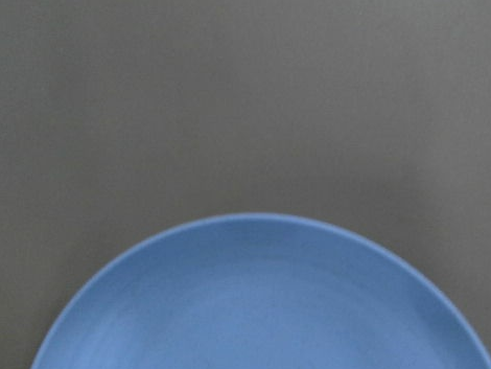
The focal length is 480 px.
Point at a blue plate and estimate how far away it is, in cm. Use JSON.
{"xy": [238, 329], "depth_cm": 23.5}
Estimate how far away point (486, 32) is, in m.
0.23
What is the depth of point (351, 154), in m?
0.24
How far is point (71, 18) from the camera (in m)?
0.27
